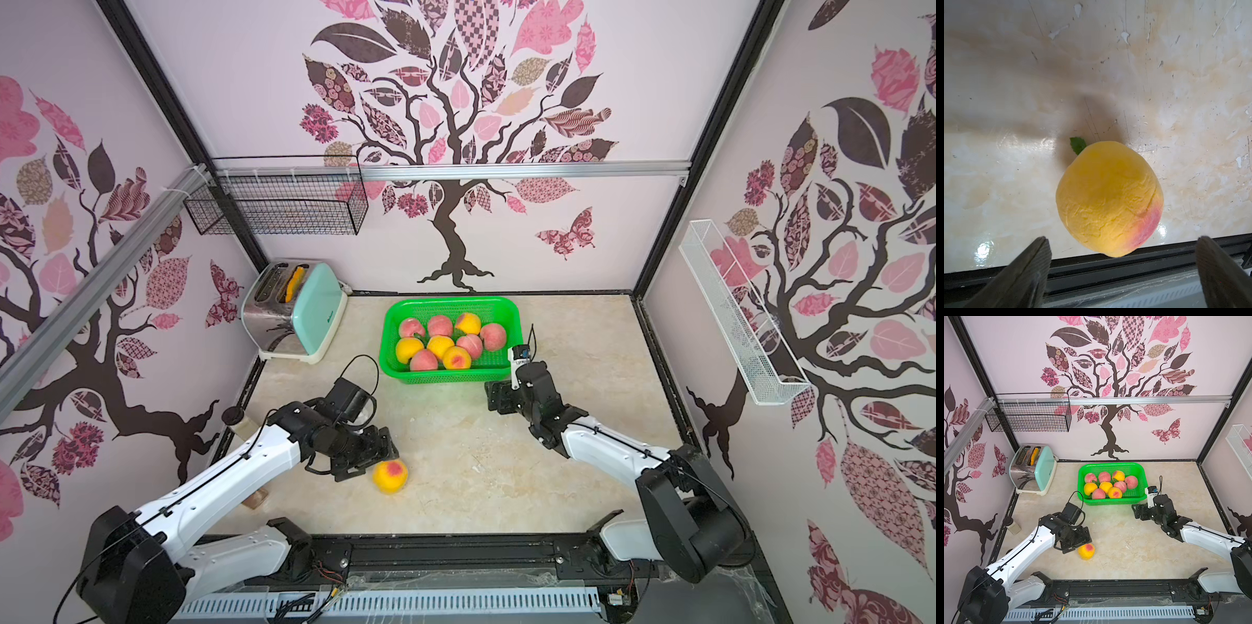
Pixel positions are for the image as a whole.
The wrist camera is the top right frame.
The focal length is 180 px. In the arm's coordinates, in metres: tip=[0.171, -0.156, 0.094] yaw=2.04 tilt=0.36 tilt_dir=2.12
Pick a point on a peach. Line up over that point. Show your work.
Peach: pixel (1109, 198)
Spot straight below the gripper: (1112, 231)
Offset right in the picture ~ 0.001 m
Offset up in the picture ~ 0.014 m
Picture right, in the arm's axes = (cos(yaw), sin(yaw)) = (cos(2.04), sin(2.04)) = (-0.452, 0.892)
Picture up, in the arm's axes = (-sin(yaw), cos(yaw)) = (-0.892, -0.452)
Move = offset right * picture right + offset up * picture up = 0.001 * (-0.452, 0.892) + 0.014 * (-0.892, -0.452) = (-0.013, -0.005) m
Target = tip + move = (0.171, -0.156) + (-0.013, -0.005) = (0.158, -0.161) m
Length of the move = sqrt((-0.013)**2 + (-0.005)**2) = 0.014 m
Lined up before moving (within 0.02 m)? 0.014 < 0.02, so yes
